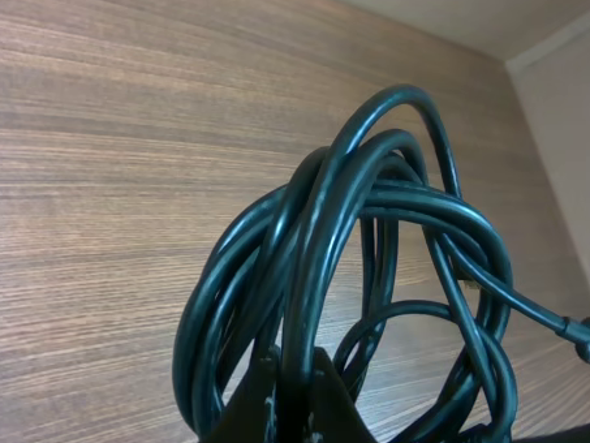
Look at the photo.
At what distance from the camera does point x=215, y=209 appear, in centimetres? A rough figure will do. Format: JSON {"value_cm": 37}
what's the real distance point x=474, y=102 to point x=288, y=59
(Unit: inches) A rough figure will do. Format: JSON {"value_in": 15}
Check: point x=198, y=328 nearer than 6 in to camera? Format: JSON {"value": true}
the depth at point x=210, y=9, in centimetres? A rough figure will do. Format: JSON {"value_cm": 44}
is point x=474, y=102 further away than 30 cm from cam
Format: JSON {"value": true}
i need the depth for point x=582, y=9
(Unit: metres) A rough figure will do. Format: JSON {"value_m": 0.70}
